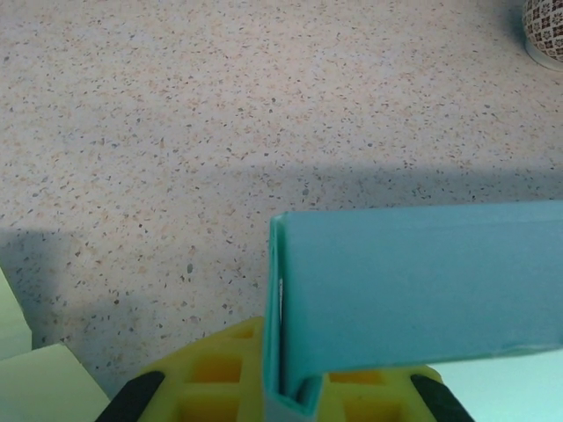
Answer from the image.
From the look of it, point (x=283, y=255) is 7 centimetres from the camera.
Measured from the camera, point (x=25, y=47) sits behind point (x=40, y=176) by 6 centimetres.
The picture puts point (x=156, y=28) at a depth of 29 centimetres.
